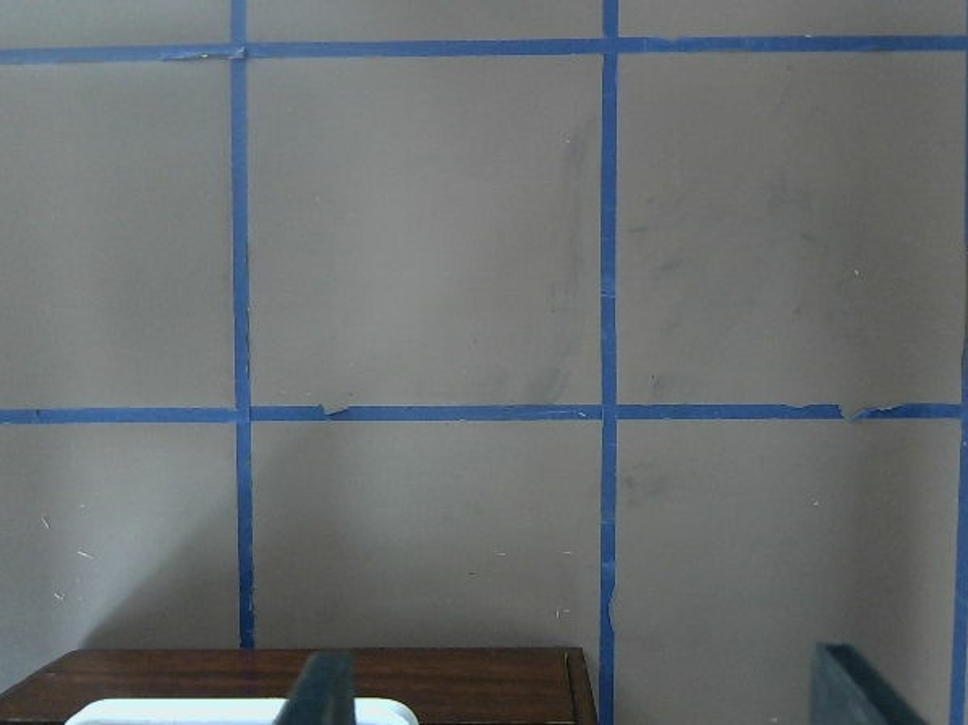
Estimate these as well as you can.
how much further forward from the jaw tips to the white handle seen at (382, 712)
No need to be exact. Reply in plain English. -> Moving straight along its axis, the tool tip reaches the level of the white handle seen at (382, 712) after 0.18 meters.
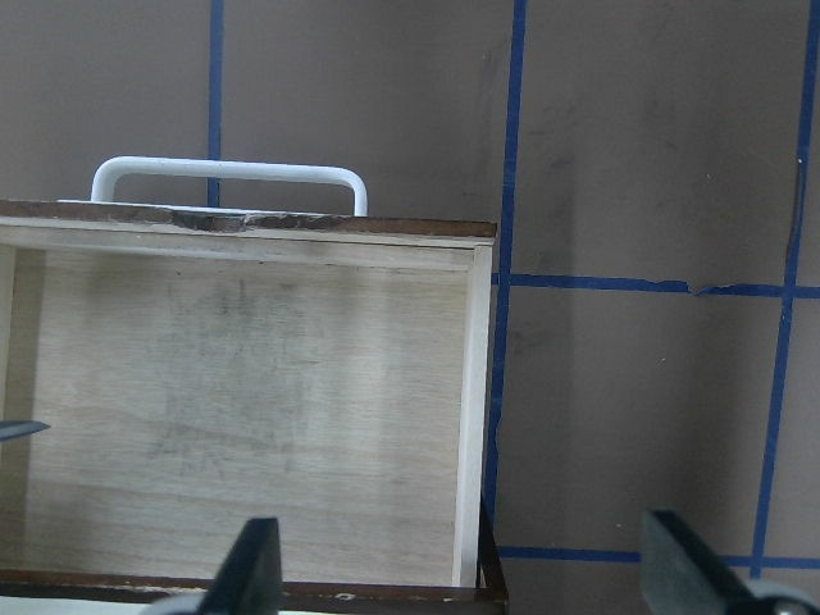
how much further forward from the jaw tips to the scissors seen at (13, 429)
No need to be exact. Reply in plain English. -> Moving straight along its axis, the tool tip reaches the level of the scissors seen at (13, 429) after 0.21 meters.
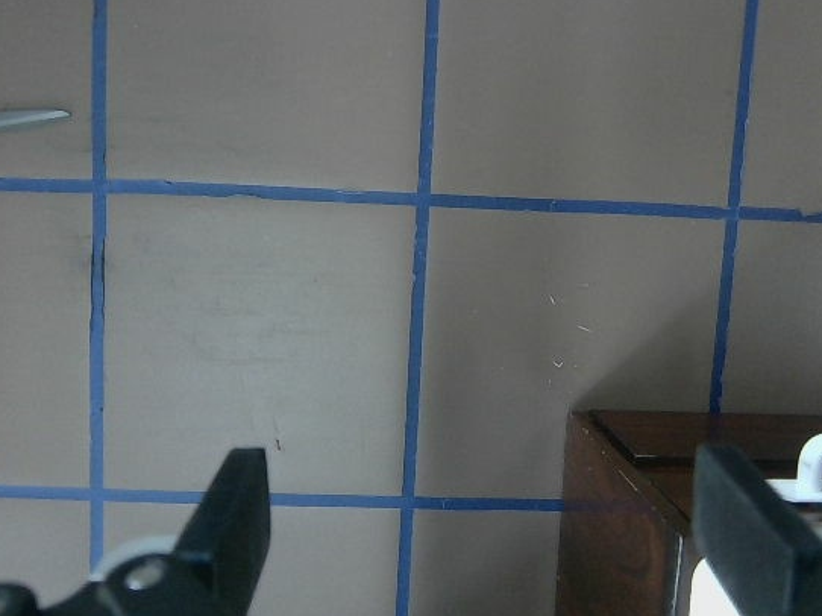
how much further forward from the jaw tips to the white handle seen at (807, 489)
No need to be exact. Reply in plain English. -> Moving straight along its axis, the tool tip reaches the level of the white handle seen at (807, 489) after 0.24 meters.
